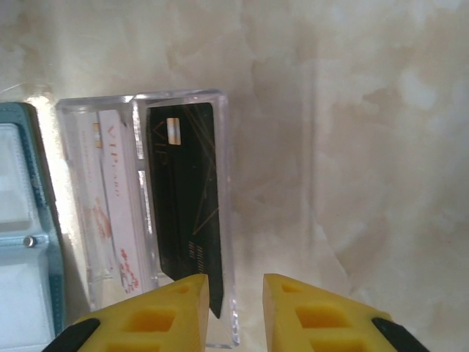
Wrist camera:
Moving straight along its axis, the tool tip reaches the level of the dark card after 43 mm.
Aligning the fingers with the dark card, as seen in the wrist camera, takes a vertical move of 40 mm up.
The lateral shift required before the jaws line up with the card holder at (31, 268) is 114 mm to the left.
The left/right gap between the gripper fingers and the dark card measures 22 mm to the left.
In the gripper's forward direction, the gap from the tips to the card holder at (31, 268) measures 54 mm.
